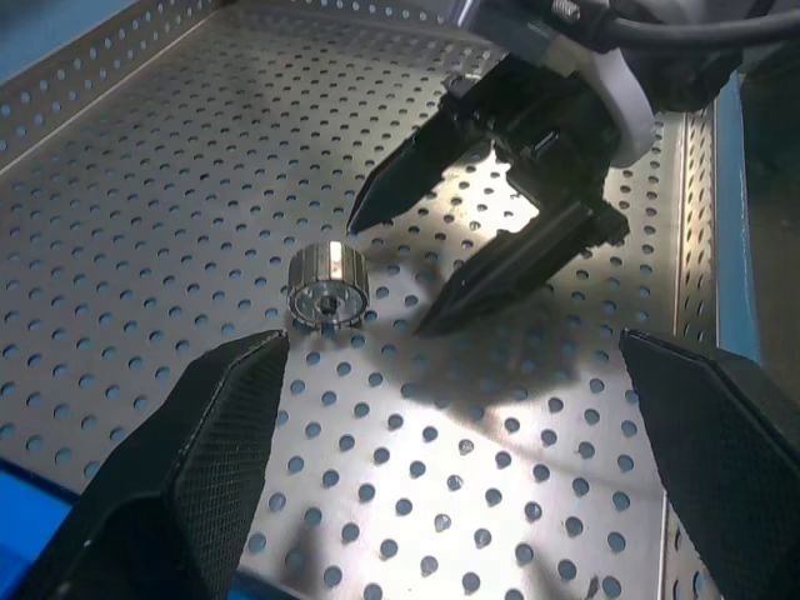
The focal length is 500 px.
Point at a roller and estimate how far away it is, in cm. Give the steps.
Position in the image: (328, 286)
Edges: (328, 240), (328, 330)
Size in the image = 330 - 240 = 90 px
Actual size ≈ 4.0 cm
Depth = focal length · actual size / size in the image = 500 · 4.0 / 90 = 22.2 cm
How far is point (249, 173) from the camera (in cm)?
28.5
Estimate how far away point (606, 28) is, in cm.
14.1
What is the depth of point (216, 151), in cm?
29.7
